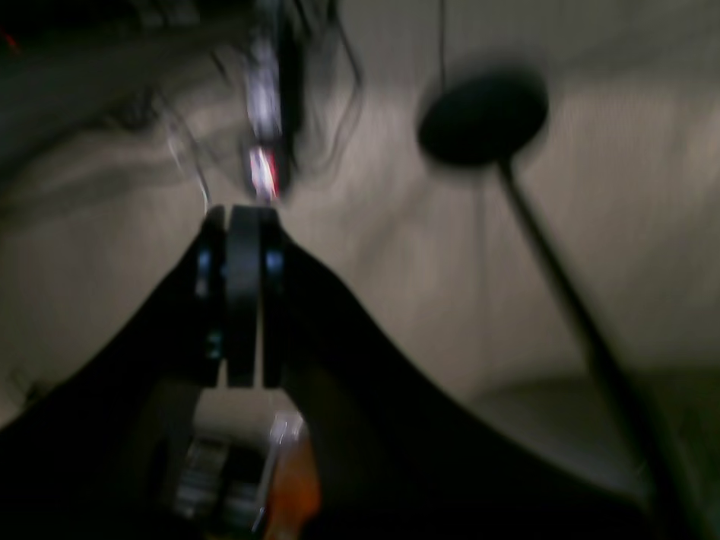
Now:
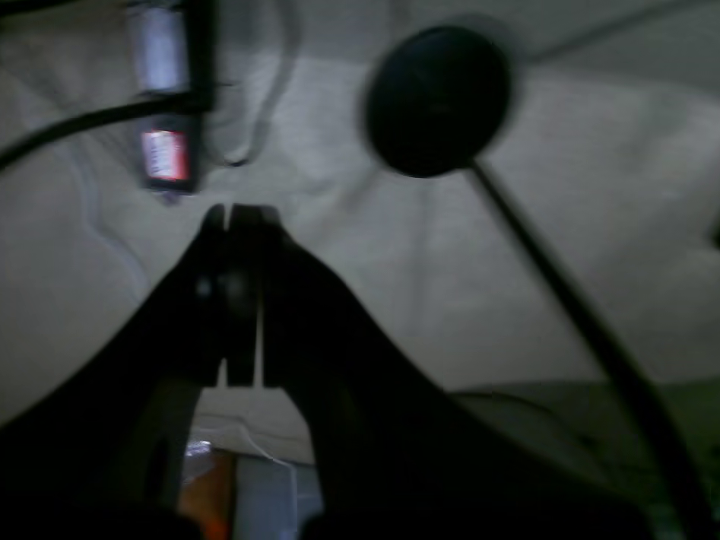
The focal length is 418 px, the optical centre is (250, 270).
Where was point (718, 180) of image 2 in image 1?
out of view
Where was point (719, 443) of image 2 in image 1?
out of view
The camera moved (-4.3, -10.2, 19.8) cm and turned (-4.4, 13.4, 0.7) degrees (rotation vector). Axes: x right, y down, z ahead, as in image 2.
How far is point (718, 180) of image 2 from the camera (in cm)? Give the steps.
Same point in image 1: out of view, so can't triangulate
Estimated depth ≈ 64.9 cm
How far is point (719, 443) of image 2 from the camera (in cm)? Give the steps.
Same point in image 1: out of view, so can't triangulate
Estimated depth ≈ 112.9 cm
